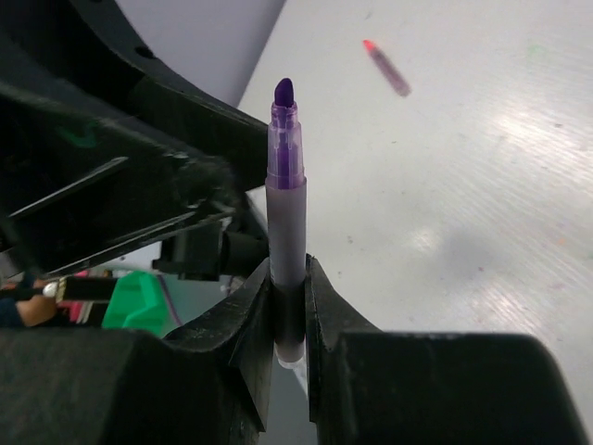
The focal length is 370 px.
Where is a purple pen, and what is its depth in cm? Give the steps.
Location: (284, 181)
Endpoints: (268, 221), (305, 221)
Size in pixels = 305 − 268 = 37 px
True size ≈ 1.0 cm
Depth = focal length × true size ÷ size in pixels = 370 × 1.0 ÷ 37 = 10.0 cm
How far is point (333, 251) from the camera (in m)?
0.442
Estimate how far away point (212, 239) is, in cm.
45.3
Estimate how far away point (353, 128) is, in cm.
44.6
